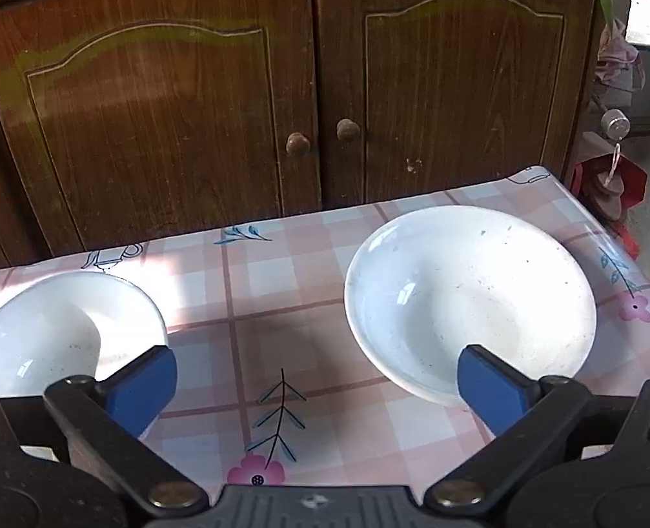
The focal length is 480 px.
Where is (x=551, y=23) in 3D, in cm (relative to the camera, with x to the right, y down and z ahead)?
(28.3, -29.5, 49.7)

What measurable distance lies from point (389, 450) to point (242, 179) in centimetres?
38.9

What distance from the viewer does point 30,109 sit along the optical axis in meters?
0.44

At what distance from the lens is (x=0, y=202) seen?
51.3cm

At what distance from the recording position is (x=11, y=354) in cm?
24.4

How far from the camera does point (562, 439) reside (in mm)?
75

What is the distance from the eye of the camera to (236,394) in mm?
285

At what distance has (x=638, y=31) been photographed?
4.181 feet

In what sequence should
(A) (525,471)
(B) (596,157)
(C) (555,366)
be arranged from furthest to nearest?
(B) (596,157)
(C) (555,366)
(A) (525,471)

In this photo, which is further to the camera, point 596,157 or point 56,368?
point 596,157

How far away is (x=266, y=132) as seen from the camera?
52.7 cm

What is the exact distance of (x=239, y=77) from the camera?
1.573ft

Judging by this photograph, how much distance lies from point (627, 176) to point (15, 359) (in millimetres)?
1101

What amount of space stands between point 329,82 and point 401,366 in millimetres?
353

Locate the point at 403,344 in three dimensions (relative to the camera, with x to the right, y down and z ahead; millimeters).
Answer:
(48, 50, 293)

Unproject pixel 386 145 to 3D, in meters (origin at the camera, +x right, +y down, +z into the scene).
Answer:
(0.075, -0.143, 0.571)

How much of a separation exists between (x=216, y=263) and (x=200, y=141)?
0.21 meters

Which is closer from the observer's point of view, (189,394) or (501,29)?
(189,394)

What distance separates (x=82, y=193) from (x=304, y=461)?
435 mm

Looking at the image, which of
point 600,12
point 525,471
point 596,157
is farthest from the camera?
point 596,157

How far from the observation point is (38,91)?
1.420 feet

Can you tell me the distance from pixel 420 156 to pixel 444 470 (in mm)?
432
